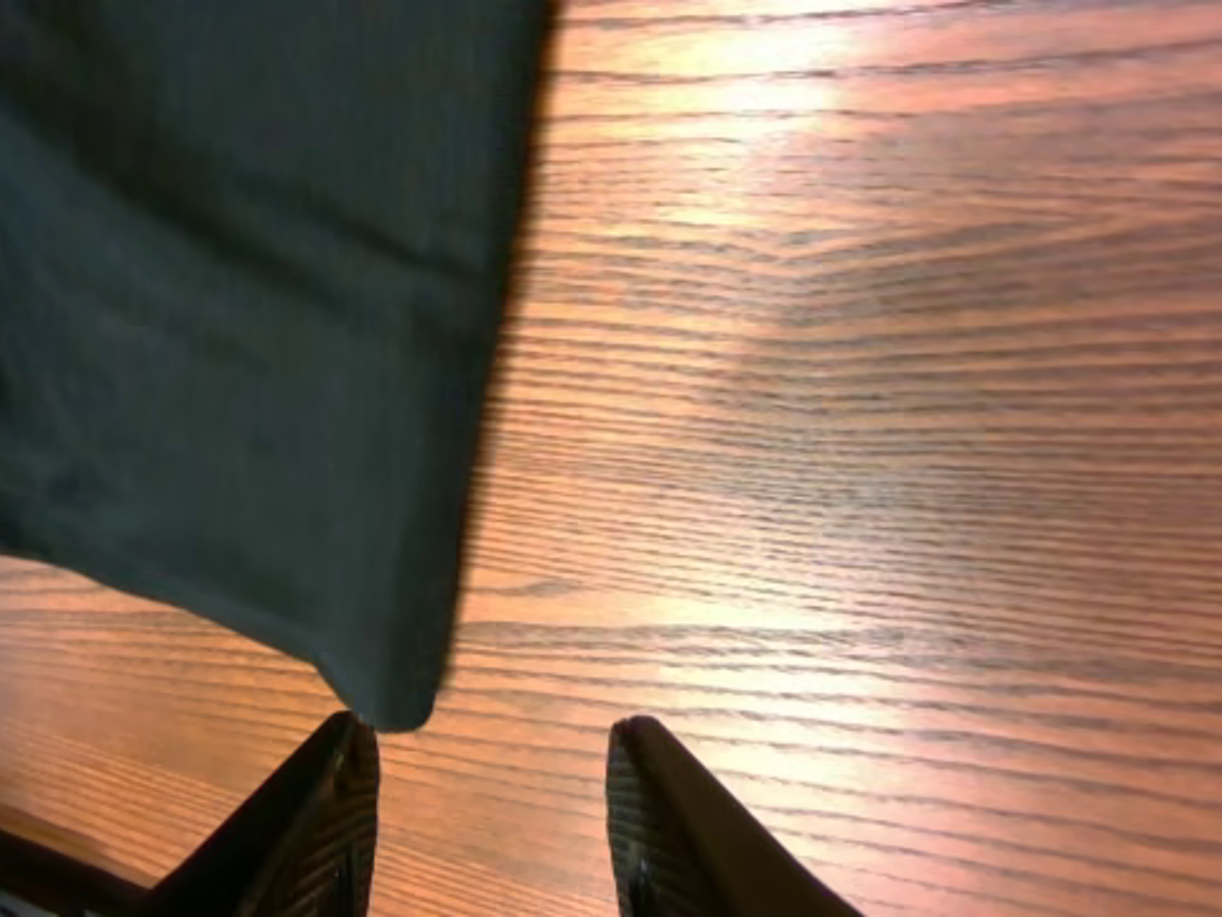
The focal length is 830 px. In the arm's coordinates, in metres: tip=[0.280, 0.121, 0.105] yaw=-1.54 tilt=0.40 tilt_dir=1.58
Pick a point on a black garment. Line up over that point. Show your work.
Black garment: pixel (98, 233)
Where the gripper would land: (686, 418)
Error right in the image: about -0.172 m
Error up in the image: about 0.031 m
Image right, in the arm's axes = (cos(yaw), sin(yaw)) = (cos(-1.54), sin(-1.54)) = (0.031, -1.000)
Image up, in the arm's axes = (-sin(yaw), cos(yaw)) = (1.000, 0.031)
Move = error right * image right + error up * image up = -0.172 * (0.031, -1.000) + 0.031 * (1.000, 0.031) = (0.026, 0.173) m
Goal = tip + move = (0.280, 0.121) + (0.026, 0.173) = (0.306, 0.294) m
Distance to move = sqrt(0.026^2 + 0.173^2) = 0.175 m
Already lined up (within 0.02 m)? 0.175 >= 0.02, so no
